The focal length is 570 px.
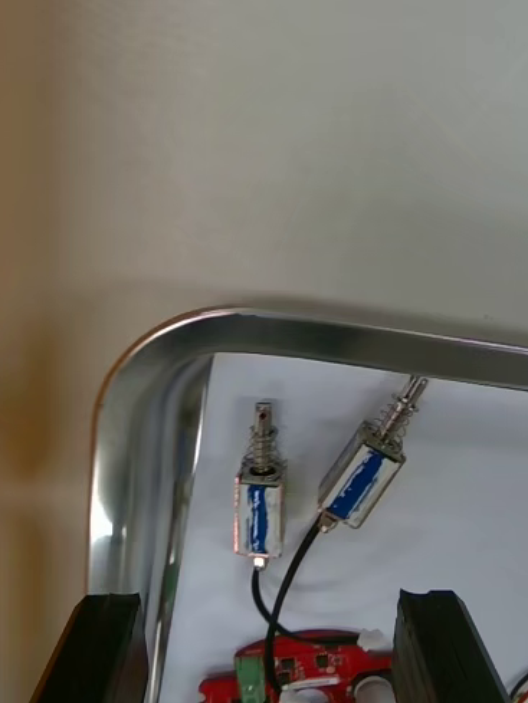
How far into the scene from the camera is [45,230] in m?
0.159

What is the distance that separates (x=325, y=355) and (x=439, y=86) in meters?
0.078

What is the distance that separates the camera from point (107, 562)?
16.7cm

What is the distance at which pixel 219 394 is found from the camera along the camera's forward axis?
17.9cm

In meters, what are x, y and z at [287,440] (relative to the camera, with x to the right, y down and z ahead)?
(0.008, 0.029, 0.187)

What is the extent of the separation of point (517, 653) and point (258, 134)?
231 mm

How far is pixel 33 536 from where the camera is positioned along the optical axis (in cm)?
20.1

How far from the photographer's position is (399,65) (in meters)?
0.146

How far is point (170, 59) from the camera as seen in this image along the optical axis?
0.143 meters

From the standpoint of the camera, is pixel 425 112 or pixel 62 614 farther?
pixel 62 614

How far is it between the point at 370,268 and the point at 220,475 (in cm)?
8.4

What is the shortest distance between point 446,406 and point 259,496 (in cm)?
6.8

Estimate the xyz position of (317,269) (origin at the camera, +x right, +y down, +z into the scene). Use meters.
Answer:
(0.016, -0.024, 0.166)

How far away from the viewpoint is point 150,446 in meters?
0.159

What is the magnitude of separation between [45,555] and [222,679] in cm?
8.8

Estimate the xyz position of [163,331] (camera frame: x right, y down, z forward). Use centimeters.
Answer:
(-2.5, -0.5, 13.9)

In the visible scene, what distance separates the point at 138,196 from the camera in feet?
0.511

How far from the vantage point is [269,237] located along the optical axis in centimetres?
16.2

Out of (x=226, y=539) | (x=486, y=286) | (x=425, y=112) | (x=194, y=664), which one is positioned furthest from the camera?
(x=194, y=664)

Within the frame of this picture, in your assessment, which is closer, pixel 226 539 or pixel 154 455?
pixel 154 455

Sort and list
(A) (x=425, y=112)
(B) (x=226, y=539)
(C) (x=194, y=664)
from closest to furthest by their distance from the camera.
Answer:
1. (A) (x=425, y=112)
2. (B) (x=226, y=539)
3. (C) (x=194, y=664)

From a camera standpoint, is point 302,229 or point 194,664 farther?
point 194,664
